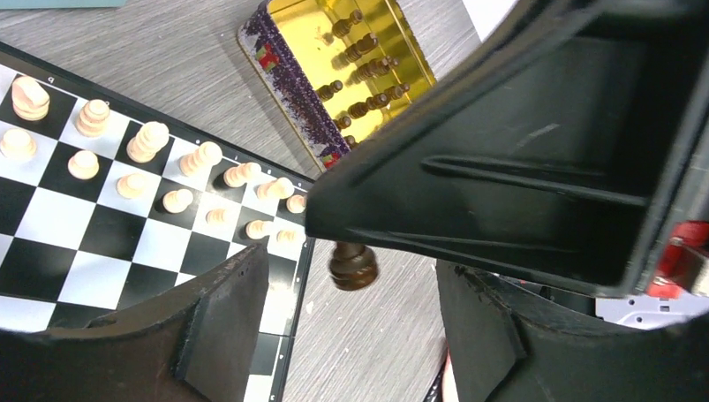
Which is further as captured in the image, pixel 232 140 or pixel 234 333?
pixel 232 140

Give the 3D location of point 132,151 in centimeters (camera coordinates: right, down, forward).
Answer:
(-15.0, -3.3, 25.7)

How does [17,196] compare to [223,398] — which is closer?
[223,398]

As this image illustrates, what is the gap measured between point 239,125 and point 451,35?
0.387 m

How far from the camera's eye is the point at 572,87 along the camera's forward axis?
0.274 feet

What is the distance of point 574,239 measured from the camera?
3.75 inches

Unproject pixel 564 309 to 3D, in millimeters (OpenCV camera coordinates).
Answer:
(45, 24, 81)

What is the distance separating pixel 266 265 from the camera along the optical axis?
141mm

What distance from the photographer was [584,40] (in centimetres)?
8.0

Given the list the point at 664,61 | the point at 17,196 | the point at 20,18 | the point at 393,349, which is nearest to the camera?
the point at 664,61

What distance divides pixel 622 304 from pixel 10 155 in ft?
1.747

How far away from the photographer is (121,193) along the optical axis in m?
0.255

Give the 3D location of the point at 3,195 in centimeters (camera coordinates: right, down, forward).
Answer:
(-20.4, -0.3, 22.0)

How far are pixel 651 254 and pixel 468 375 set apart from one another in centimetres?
5.4

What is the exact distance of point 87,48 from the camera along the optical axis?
271 millimetres

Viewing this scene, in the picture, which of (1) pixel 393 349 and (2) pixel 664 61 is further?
(1) pixel 393 349

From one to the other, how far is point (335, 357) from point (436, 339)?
15.4cm

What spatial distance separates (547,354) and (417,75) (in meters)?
0.418

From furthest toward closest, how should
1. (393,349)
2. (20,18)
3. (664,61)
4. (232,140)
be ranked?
(393,349), (232,140), (20,18), (664,61)

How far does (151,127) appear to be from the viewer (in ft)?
0.752

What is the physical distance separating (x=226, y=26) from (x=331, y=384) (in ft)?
1.130

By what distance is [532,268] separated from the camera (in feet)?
0.302

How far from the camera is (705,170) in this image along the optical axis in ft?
0.249
